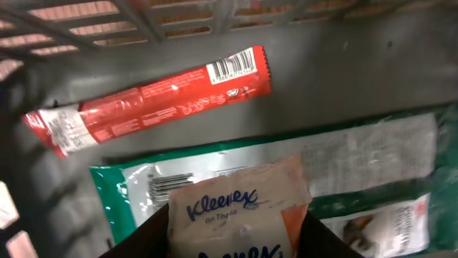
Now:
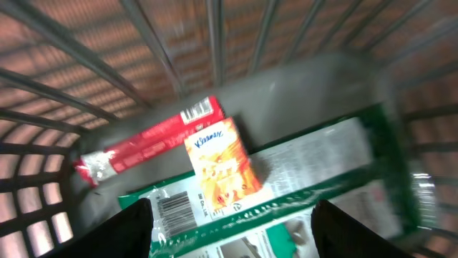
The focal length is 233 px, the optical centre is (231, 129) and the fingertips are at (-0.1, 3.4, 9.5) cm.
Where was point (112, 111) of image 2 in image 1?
[89, 35]
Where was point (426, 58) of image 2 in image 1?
out of view
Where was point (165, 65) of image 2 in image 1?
out of view
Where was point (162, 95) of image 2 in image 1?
[186, 25]
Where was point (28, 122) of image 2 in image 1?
out of view
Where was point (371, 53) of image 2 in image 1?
out of view
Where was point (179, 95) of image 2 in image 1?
[213, 30]
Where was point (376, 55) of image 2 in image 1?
out of view
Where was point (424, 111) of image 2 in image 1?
out of view
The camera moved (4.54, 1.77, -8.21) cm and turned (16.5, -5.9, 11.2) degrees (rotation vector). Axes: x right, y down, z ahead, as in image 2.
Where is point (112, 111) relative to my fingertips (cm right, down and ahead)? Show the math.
In image 1: (89, 35)
Lens distortion: small
With the camera's turn undone = (89, 35) rotated by (-16.5, 5.9, -11.2) degrees = (119, 133)
Shift in y = 133 - 111 = 22 px
Pixels from centre = 133 - 129 = 4 px
Depth = (focal length * move down - pixels from centre * move ahead) / shift = (233 * 1.77 - 4 * (-8.21)) / 22 = (412.41 - (-32.84)) / 22 = 445.25 / 22 = 20.2 cm
Right of the camera = (x - centre x) * depth / focal length = (112 - 231) * 20.2 / 233 = -10.3 cm
Down from the camera = (y - centre y) * depth / focal length = (111 - 129) * 20.2 / 233 = -1.6 cm
From the fingertips = (right, down, depth) - fingertips = (-10.3, -1.6, 20.2) - (-0.1, 3.4, 9.5) = (-10.2, -5.0, 10.7) cm
Between the fingers? no
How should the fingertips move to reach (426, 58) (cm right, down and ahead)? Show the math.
In image 1: out of view, so can't triangulate
Estimated depth ~ 20.7 cm
Right of the camera ~ 17.6 cm
Down from the camera ~ -6.4 cm
From the fingertips = (right, down, depth) - fingertips = (17.6, -6.4, 20.7) - (-0.1, 3.4, 9.5) = (17.7, -9.8, 11.2) cm
Between the fingers? no
